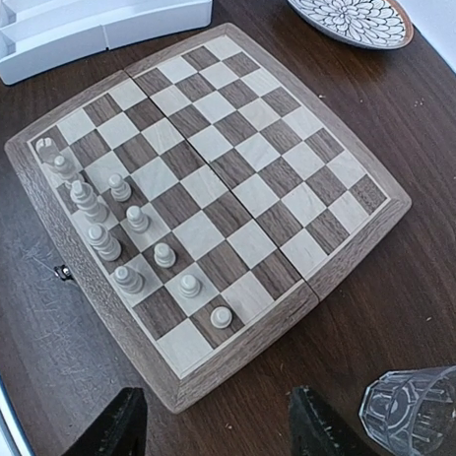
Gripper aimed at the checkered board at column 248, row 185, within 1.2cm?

no

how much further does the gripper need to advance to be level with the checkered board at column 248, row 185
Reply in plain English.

Moving straight along its axis, the tool tip reaches the level of the checkered board at column 248, row 185 after 20.4cm.

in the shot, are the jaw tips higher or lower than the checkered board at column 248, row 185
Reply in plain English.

The jaw tips are lower in the shot.

